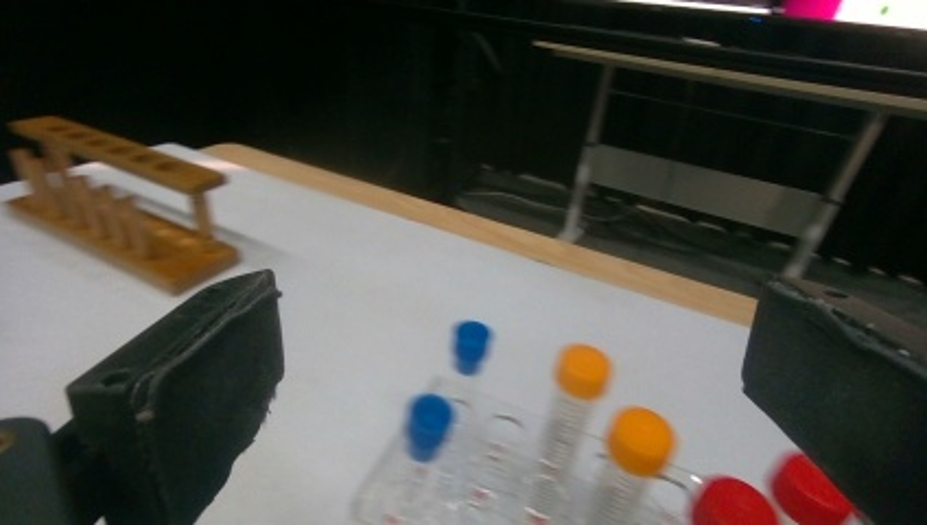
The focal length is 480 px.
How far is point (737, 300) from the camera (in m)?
0.494
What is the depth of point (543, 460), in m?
0.202
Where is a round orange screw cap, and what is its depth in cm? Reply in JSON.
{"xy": [584, 366], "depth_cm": 18.0}
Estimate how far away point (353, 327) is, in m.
0.371
